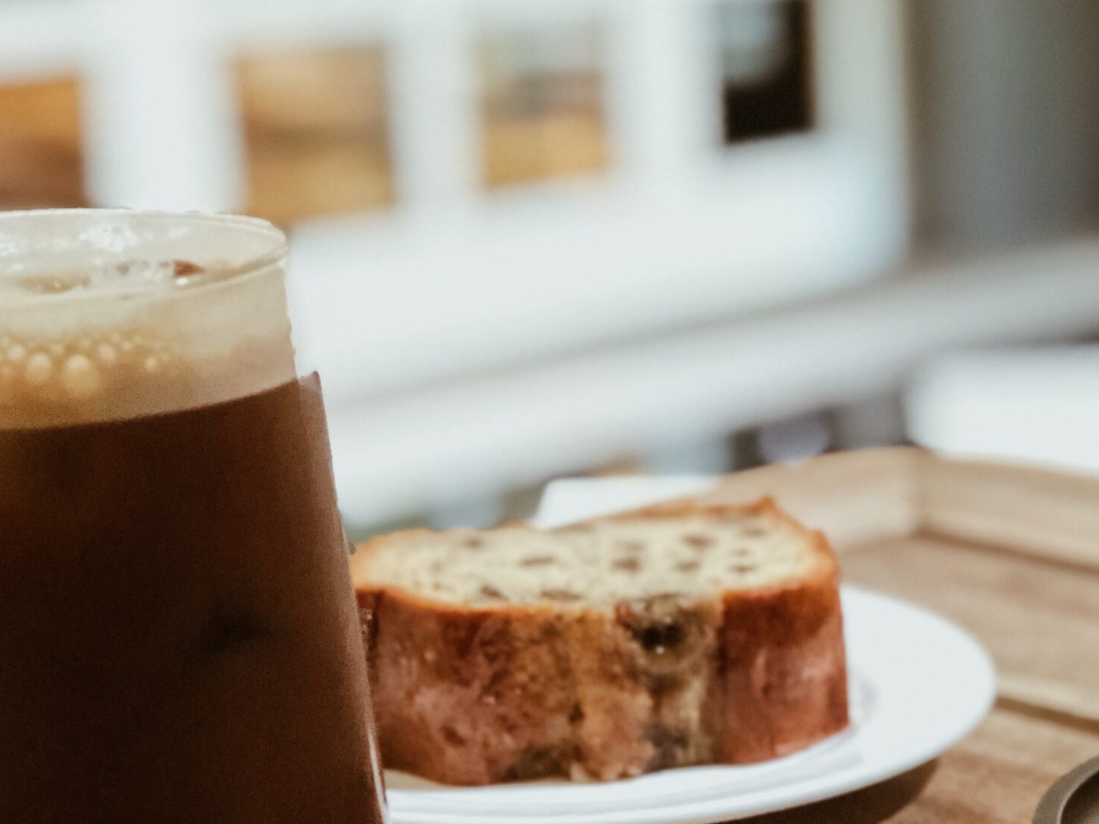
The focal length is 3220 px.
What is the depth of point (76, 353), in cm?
47.0
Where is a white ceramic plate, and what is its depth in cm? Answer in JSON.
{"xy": [883, 743], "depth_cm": 72.9}
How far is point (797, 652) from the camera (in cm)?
74.2
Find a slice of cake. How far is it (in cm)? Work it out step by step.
Pixel: (602, 643)
Opposite edges: (368, 659), (841, 632)
Apparent size = √((841 − 368)² + (659 − 632)²) = 474 px
Actual size ≈ 10.9 cm
Depth = focal length × actual size ÷ apparent size = 3220 × 10.9 ÷ 474 = 74.0 cm
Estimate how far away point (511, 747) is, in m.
0.728
